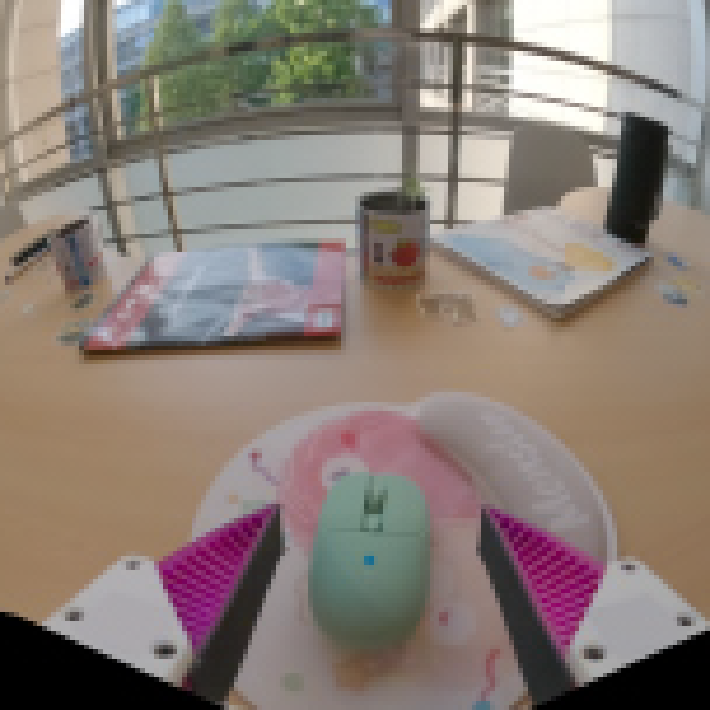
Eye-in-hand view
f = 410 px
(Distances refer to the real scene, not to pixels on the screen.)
point column 530, row 49 distance from point column 142, row 618:
186cm.
estimated depth of point column 333, row 506:
20cm.
point column 254, row 249 distance from lens:
49cm.
3D distance between point column 333, row 506 and point column 506, row 352:
21cm.
point column 385, row 268 distance from viewpoint:
40cm.
Euclidean point column 548, row 109–point column 385, row 268:
165cm.
